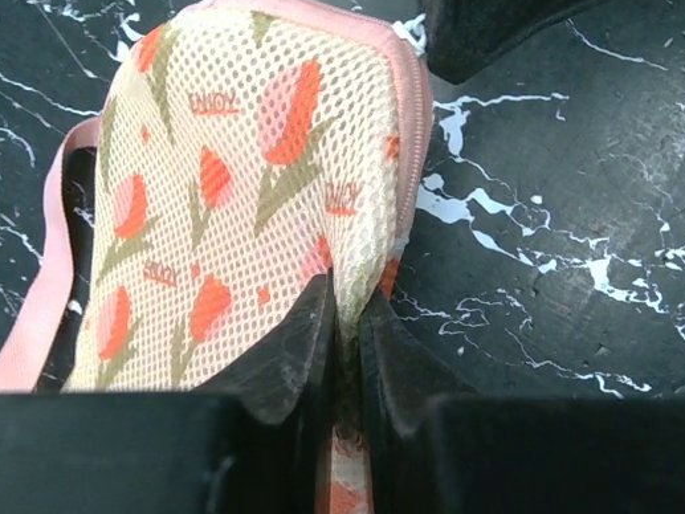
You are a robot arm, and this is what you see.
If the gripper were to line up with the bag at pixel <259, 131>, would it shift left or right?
The answer is left.
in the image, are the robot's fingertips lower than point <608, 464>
No.
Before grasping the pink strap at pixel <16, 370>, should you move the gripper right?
no
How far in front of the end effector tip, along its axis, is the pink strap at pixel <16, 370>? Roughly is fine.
I'd say 4 centimetres.
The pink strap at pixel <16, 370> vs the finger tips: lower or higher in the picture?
The pink strap at pixel <16, 370> is lower in the picture.
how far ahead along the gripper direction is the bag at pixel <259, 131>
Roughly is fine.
Close to 4 centimetres.
